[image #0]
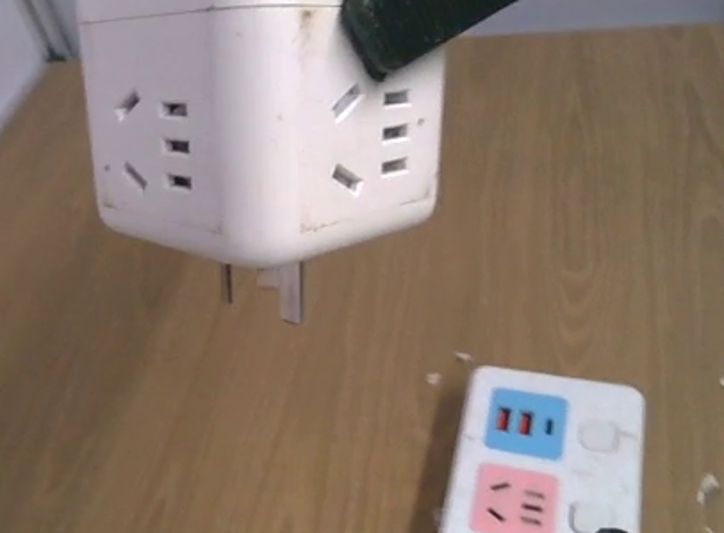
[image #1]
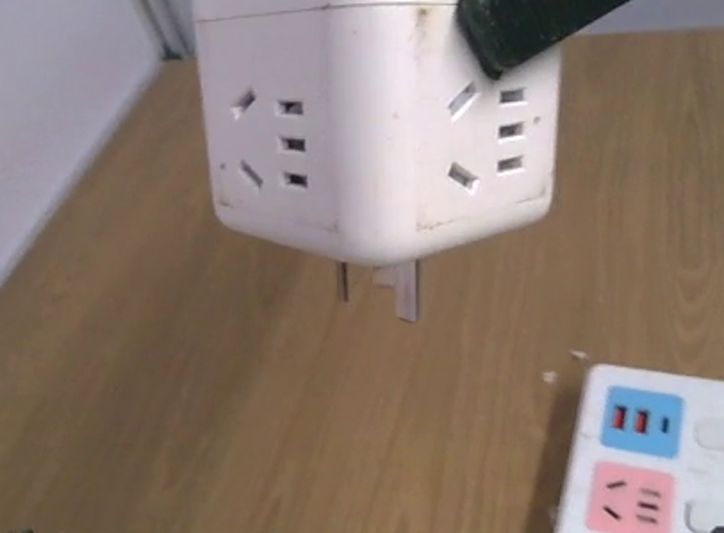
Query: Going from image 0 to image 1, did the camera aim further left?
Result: yes
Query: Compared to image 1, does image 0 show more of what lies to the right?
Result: yes
